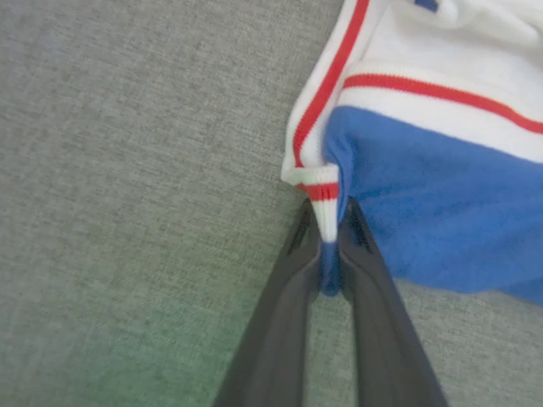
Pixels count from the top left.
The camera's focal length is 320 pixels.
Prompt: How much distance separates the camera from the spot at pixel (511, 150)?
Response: Around 3.7 inches.

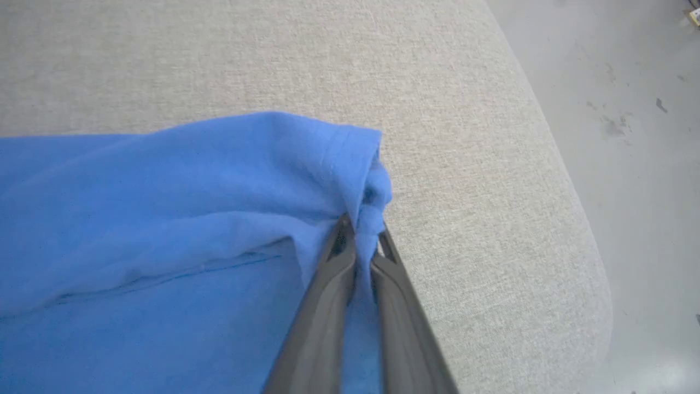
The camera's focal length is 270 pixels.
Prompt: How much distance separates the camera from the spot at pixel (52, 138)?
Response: Around 5.1 inches.

